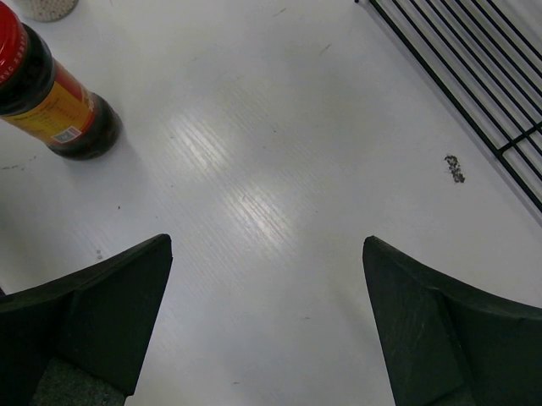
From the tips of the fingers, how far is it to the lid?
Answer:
around 19.6 centimetres
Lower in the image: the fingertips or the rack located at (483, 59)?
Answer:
the fingertips
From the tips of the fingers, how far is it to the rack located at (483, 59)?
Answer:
around 32.4 centimetres
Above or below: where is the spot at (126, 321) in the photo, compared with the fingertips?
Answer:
below
